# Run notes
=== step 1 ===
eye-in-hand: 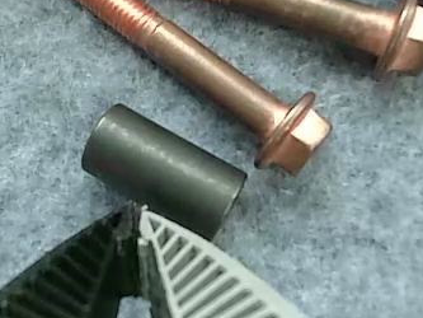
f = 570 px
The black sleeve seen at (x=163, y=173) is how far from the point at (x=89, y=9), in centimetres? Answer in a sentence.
It comes to 4.9 cm.
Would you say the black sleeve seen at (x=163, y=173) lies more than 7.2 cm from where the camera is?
yes
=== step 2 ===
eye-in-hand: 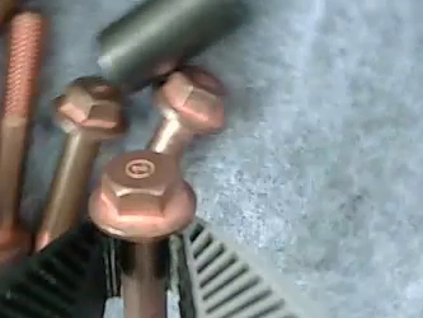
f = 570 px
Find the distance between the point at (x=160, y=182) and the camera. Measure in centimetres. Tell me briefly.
11.7 cm.
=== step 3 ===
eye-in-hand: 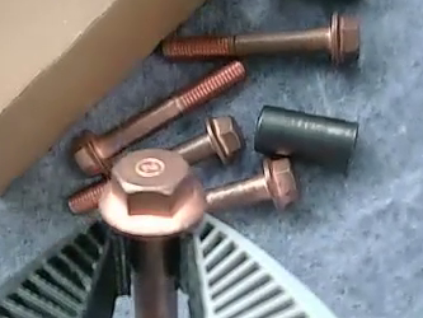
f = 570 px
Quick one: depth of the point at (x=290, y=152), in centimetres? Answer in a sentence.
It's 21.1 cm away.
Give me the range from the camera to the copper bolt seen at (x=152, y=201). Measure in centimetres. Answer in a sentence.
I'd estimate 11.6 cm.
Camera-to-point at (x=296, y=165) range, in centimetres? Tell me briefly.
21.9 cm.
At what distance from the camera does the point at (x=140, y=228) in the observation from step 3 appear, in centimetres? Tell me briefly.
Around 11.6 cm.
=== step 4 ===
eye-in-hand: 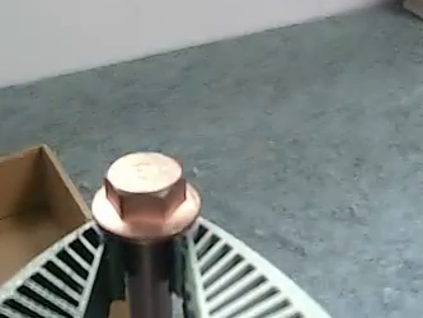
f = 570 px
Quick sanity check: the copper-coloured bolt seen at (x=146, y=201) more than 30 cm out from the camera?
no
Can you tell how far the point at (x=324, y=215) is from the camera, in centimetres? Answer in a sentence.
It's about 40.9 cm away.
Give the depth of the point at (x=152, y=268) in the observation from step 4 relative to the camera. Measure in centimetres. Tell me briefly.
12.1 cm from the camera.
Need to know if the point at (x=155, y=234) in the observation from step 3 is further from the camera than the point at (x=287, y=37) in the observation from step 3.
no
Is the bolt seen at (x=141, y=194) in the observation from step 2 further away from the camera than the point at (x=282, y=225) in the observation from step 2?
no
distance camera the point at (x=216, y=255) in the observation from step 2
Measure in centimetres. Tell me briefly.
11.2 cm from the camera.
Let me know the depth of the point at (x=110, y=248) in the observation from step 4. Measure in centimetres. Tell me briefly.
12.0 cm.
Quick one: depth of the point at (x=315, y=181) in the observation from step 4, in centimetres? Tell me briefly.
About 43.5 cm from the camera.
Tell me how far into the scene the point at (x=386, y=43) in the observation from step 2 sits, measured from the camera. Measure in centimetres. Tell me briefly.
Maybe 14.5 cm.
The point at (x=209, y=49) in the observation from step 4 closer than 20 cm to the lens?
no
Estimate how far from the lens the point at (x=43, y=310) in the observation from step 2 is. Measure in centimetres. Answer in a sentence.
It's about 9.6 cm away.
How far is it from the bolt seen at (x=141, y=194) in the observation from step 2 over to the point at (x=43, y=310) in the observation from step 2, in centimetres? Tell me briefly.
Approximately 3.0 cm.
